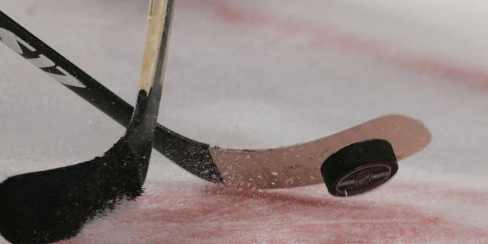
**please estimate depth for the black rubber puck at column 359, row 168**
0.747 m

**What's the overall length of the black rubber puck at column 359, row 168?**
0.075 m

